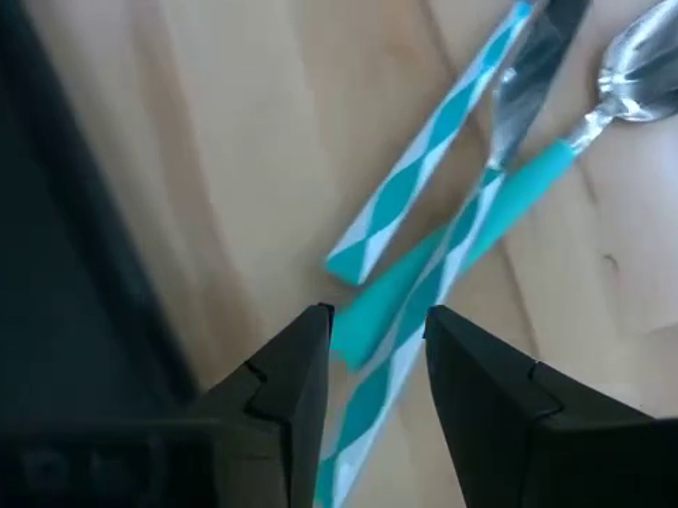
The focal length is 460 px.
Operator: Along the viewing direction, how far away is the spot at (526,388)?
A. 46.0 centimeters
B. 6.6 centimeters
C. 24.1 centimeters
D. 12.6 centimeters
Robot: B. 6.6 centimeters
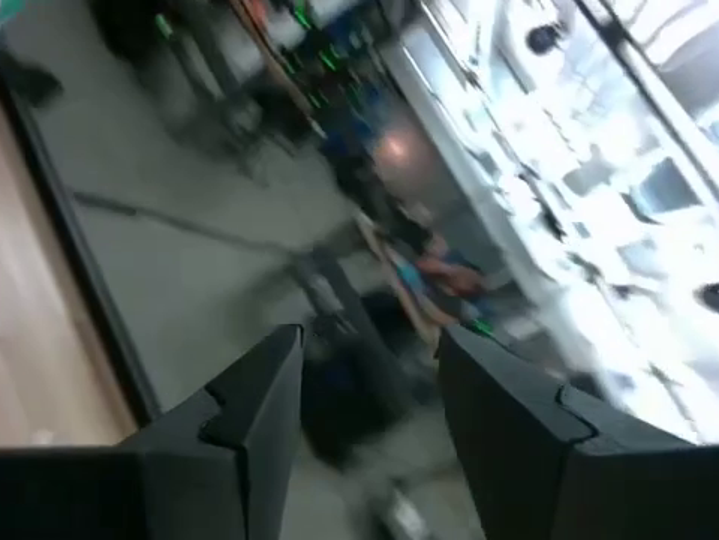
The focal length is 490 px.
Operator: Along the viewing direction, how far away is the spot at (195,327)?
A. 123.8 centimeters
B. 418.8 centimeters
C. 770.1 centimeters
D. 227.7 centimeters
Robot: D. 227.7 centimeters
